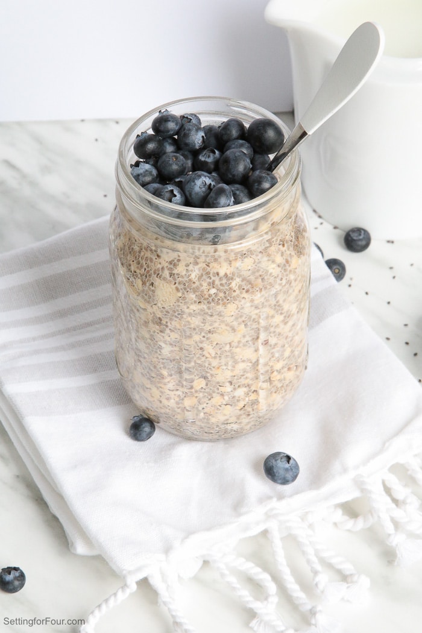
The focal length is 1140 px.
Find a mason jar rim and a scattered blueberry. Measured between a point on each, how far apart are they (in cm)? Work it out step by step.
Mason jar rim: at (191, 212), depth ≈ 41.6 cm
Scattered blueberry: at (265, 135), depth ≈ 43.9 cm
Gap across the image ≈ 4.3 cm
Depth gap = 43.9 − 41.6 = 2.3 cm
Straight-line distance = √(gap across the image² + depth gap²) = √(4.3² + 2.3²) = 4.9 cm
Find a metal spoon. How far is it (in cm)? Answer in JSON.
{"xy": [337, 85], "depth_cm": 42.2}
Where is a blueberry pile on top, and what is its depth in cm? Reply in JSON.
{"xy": [206, 160], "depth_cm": 43.6}
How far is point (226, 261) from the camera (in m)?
0.436
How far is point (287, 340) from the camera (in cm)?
48.1
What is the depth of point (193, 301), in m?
0.441
